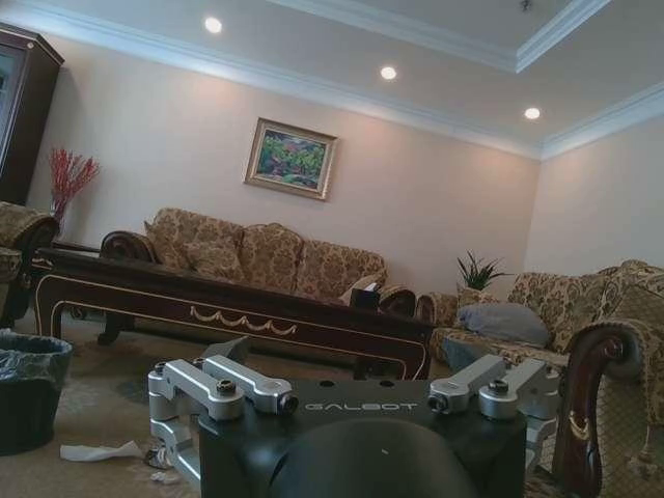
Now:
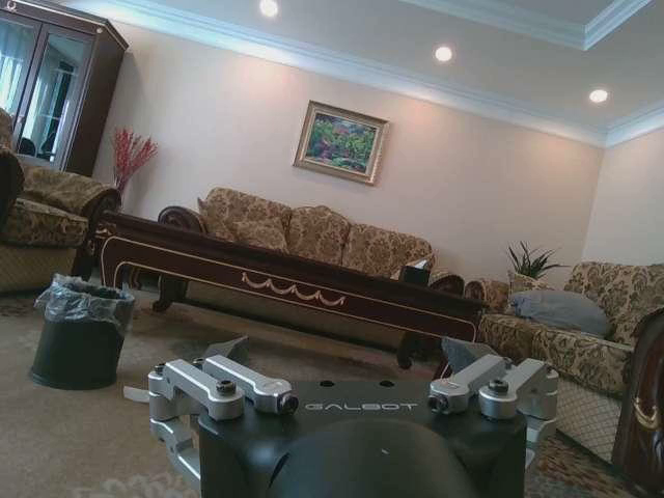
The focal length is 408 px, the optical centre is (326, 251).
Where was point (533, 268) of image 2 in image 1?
[481, 276]
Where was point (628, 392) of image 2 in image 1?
[563, 405]
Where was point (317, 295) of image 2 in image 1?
[269, 325]
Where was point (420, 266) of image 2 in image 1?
[370, 288]
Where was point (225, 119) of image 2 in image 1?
[172, 137]
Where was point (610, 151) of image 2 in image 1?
[546, 164]
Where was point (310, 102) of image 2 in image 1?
[259, 119]
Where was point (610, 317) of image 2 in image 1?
[549, 326]
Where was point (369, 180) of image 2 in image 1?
[321, 196]
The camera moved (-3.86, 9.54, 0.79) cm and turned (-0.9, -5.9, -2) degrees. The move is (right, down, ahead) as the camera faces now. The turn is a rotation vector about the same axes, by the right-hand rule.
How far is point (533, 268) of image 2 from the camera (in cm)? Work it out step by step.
Same point in image 1: (481, 276)
Lens distortion: small
With the camera's turn undone = (481, 276) rotated by (0.9, 5.9, 2) degrees = (530, 277)
Parallax in y = 277 - 268 = 9 px, too small to triangulate
Estimated depth ~ 367.0 cm
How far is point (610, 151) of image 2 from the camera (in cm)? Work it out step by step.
Same point in image 1: (546, 164)
Lens distortion: small
With the camera's turn undone = (546, 164) rotated by (0.9, 5.9, 2) degrees = (608, 160)
Parallax in y = 160 - 151 = 9 px, too small to triangulate
Estimated depth ~ 399.0 cm
